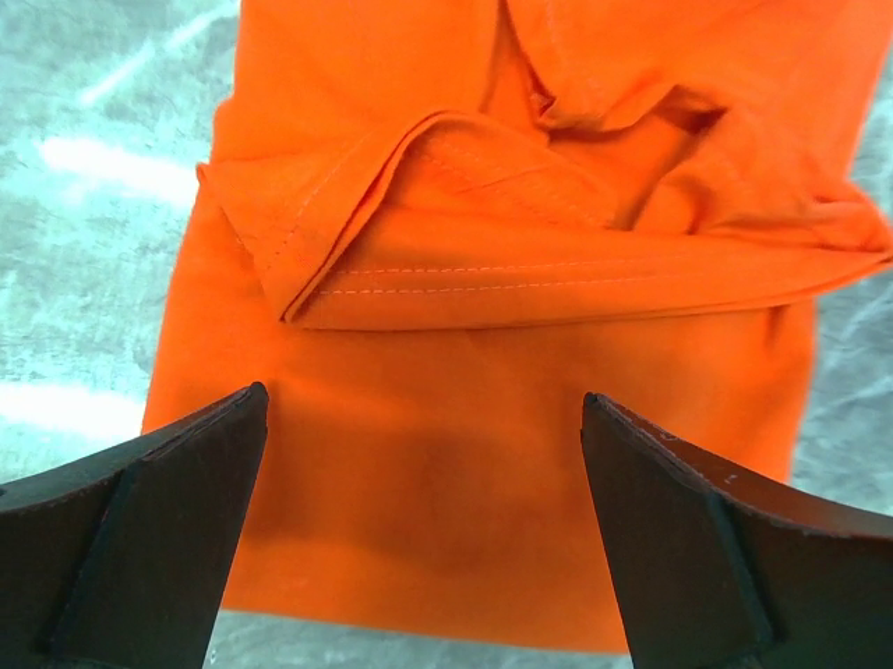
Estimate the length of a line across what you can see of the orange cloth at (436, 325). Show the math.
Actual size ~ 22.0 cm
Opposite edges: (163, 325), (815, 325)
Size in the image = 815 - 163 = 652 px
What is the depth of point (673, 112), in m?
0.180
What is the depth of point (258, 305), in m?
0.158
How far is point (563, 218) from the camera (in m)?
0.170
